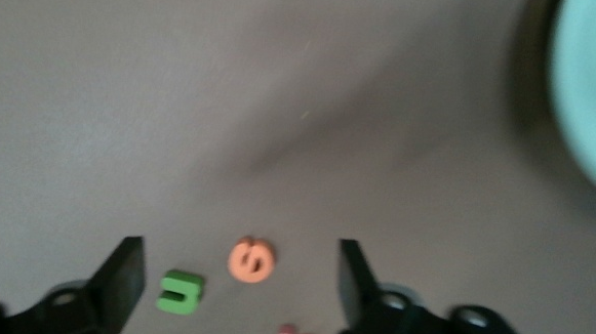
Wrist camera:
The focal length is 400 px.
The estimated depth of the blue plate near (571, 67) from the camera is twenty-one centimetres.
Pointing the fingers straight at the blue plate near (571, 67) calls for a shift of seventeen centimetres to the right and eight centimetres up.
